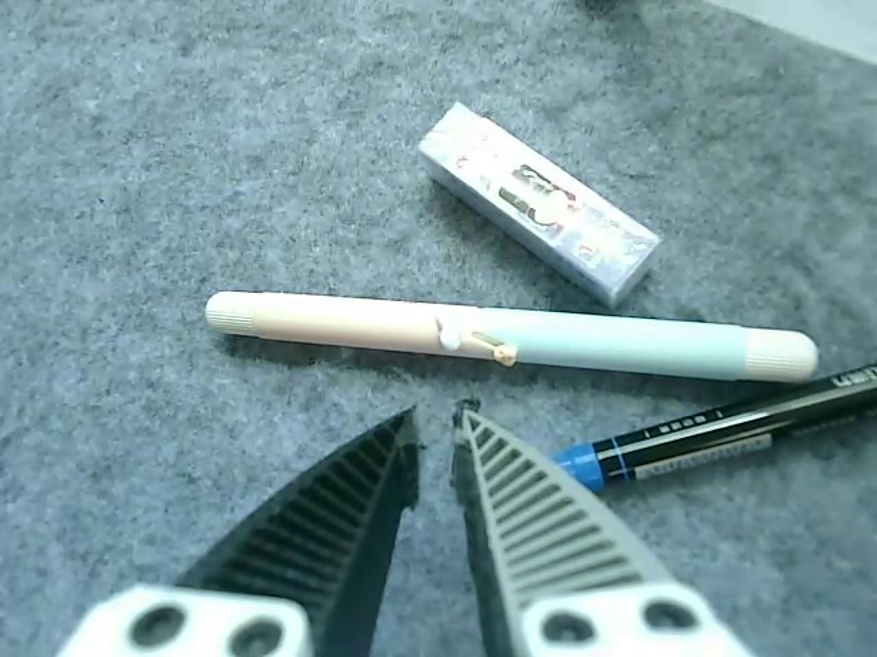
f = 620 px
Q: For a viewer looking at a mirror reflection of this photo, which item sits on the left-hand side, the cream-and-pale-blue pen at (507, 336) or the black pen at (742, 427)?
A: the black pen
Q: For someone standing across from the camera and looking straight back at it, is the cream-and-pale-blue pen at (507, 336) to the right or left of the black pen at (742, 427)?
A: right
